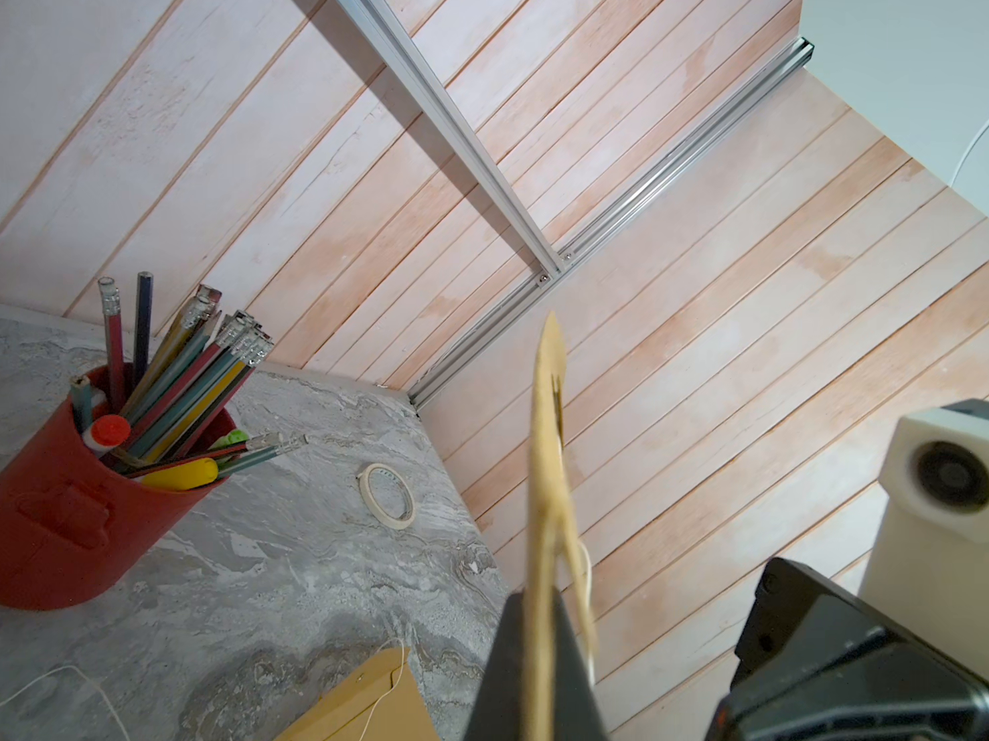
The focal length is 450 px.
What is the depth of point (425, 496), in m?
0.689
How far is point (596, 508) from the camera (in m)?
0.792
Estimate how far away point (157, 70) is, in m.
0.343
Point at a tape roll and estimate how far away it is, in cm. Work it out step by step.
Location: (400, 523)
Endpoints: (366, 467), (409, 525)
Apparent size = √((409 − 366)² + (525 − 467)²) = 72 px
Physical size ≈ 9.4 cm
Distance from the camera = focal length × physical size / apparent size = 450 × 9.4 / 72 = 58.8 cm
